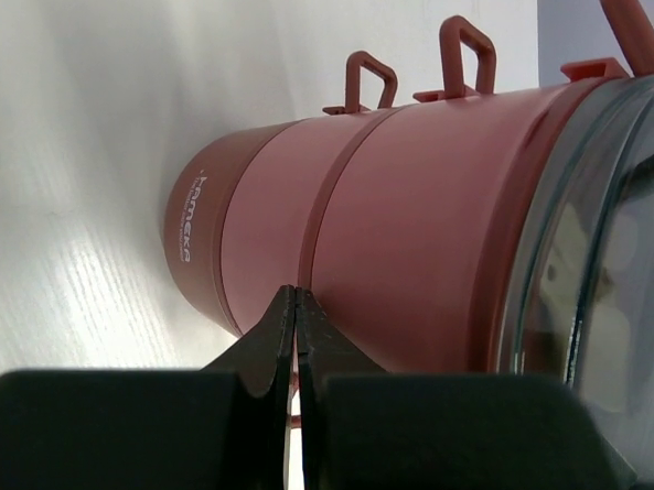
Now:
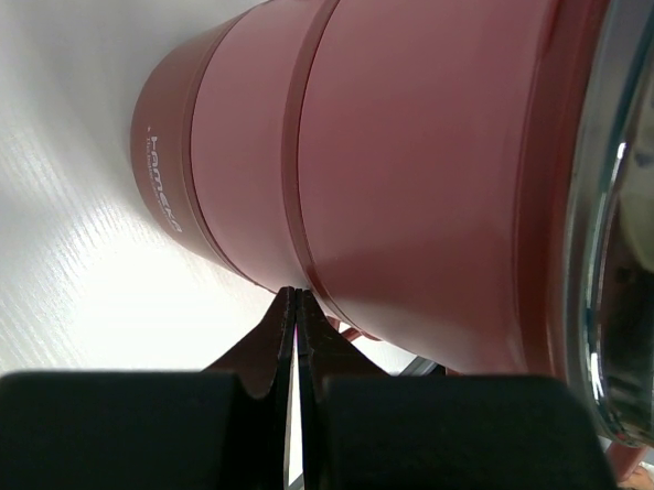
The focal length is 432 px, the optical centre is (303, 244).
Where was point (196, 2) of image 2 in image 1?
[282, 107]
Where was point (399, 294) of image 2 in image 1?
moved
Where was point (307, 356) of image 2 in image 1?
on the gripper
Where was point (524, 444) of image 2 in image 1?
on the gripper
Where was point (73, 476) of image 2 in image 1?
on the gripper
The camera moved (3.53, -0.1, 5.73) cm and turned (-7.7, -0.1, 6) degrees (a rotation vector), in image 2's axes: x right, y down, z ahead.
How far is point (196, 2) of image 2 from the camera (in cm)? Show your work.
Match in image 1: (282, 107)
Lens distortion: small
With the camera's turn undone = (282, 107) rotated by (7.7, 0.1, -6) degrees = (264, 43)
Parallax in x = 264 - 196 = 68 px
Pixels from centre = 264 - 303 = -39 px
Depth = (focal length * move right - pixels from centre * move ahead) / parallax = (432 * 3.53 - (-39) * 5.73) / 68 = (1524.96 - (-223.47)) / 68 = 1748.43 / 68 = 25.7 cm
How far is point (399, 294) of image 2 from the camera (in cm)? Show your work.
Match in image 1: it moved, so can't triangulate
Depth ≈ 10.5 cm
